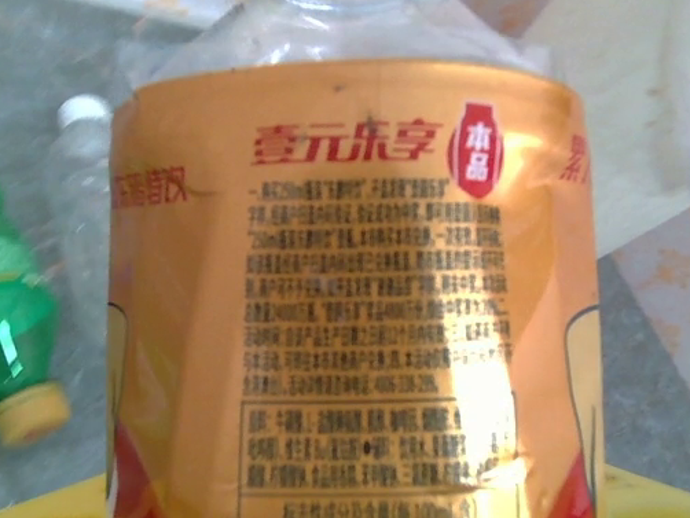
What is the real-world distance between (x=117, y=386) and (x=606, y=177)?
479mm

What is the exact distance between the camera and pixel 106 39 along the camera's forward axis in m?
0.461

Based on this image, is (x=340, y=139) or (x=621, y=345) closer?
(x=340, y=139)

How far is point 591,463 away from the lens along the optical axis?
0.061 m

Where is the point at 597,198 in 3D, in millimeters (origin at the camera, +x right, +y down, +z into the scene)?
(226, -54, 478)

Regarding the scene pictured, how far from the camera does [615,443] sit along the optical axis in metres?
0.498

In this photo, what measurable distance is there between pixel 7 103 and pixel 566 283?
1.388 feet

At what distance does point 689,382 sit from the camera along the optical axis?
2.235 ft

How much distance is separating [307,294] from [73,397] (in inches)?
11.42

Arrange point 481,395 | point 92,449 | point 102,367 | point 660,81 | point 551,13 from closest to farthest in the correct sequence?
point 481,395
point 92,449
point 102,367
point 660,81
point 551,13

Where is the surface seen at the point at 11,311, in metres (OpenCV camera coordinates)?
(-0.155, 0.024, 0.253)

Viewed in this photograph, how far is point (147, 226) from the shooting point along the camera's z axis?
6.2 cm

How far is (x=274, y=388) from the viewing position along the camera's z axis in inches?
2.17

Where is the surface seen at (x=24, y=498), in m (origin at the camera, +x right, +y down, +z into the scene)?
(-0.156, 0.117, 0.261)

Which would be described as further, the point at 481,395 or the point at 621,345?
the point at 621,345

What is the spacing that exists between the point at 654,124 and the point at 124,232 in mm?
452

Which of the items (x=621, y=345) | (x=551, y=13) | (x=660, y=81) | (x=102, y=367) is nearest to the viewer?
(x=102, y=367)

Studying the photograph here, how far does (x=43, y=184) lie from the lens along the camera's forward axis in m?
0.359

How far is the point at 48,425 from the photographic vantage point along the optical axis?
24.8 centimetres

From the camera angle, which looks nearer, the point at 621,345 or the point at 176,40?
the point at 176,40

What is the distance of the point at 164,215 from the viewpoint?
0.061m

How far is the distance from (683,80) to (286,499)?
17.48 inches

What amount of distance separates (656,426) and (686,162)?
287 millimetres
